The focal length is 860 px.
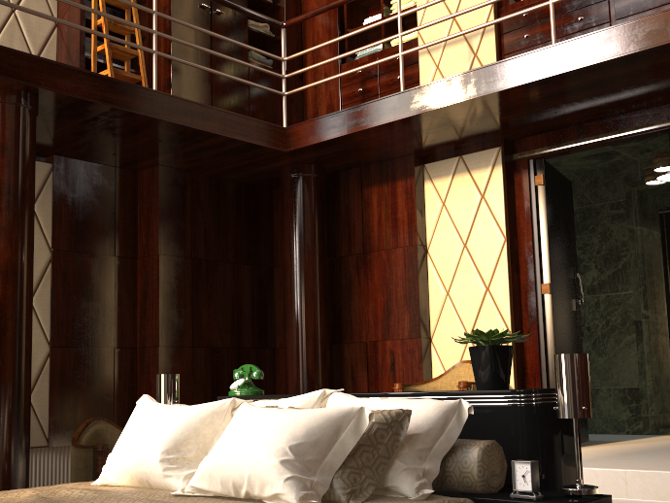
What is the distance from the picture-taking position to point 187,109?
5.03 meters

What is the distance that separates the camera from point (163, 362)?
564 centimetres

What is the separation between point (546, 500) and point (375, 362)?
3460 millimetres

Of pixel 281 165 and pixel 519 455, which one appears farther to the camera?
pixel 281 165

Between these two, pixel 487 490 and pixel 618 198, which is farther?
pixel 618 198

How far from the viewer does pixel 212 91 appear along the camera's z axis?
6012 millimetres

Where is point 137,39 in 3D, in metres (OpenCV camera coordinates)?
(-1.26, -1.35, 5.53)

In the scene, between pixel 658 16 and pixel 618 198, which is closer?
pixel 658 16

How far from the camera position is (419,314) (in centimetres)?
554

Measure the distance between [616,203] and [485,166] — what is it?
1607mm

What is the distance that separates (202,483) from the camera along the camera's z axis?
2419 millimetres

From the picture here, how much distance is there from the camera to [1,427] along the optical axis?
13.3 ft

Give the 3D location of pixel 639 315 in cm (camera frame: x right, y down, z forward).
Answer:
(226, 47, 637)

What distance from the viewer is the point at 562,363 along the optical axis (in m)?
2.40

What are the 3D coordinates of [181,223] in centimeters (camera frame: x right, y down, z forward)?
(-105, -19, 590)

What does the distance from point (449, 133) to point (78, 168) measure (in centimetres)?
240

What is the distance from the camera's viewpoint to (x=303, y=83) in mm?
6684

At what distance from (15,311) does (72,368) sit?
1.31 m

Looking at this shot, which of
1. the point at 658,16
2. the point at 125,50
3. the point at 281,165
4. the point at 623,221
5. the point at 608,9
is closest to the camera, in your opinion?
the point at 658,16

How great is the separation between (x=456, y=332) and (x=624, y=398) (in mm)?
1709

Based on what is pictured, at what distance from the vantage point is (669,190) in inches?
259

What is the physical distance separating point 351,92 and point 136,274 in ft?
6.68

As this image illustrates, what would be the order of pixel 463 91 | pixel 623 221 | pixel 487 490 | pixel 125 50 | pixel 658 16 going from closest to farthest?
pixel 487 490 < pixel 658 16 < pixel 463 91 < pixel 125 50 < pixel 623 221
